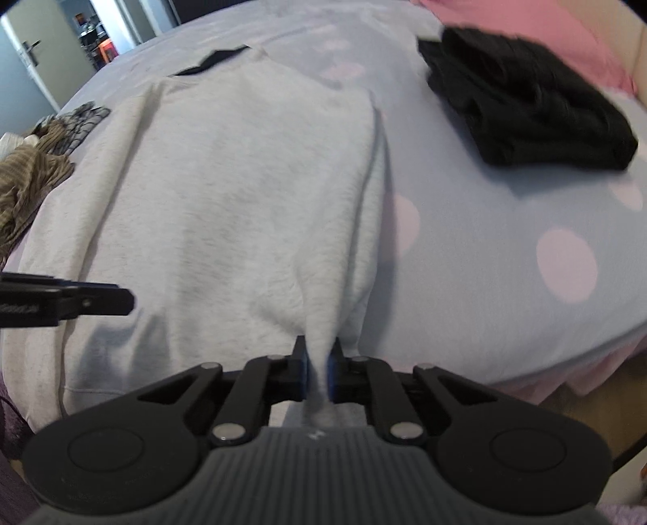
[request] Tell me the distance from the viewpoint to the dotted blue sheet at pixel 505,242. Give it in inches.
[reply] 8.7 inches
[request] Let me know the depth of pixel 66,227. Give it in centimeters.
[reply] 30.8 centimeters
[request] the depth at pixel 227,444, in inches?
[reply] 2.1 inches
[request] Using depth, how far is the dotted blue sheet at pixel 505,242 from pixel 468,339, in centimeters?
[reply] 9.3 centimeters
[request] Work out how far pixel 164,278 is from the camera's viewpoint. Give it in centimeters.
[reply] 24.5 centimeters
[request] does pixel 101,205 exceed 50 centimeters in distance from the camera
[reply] nope
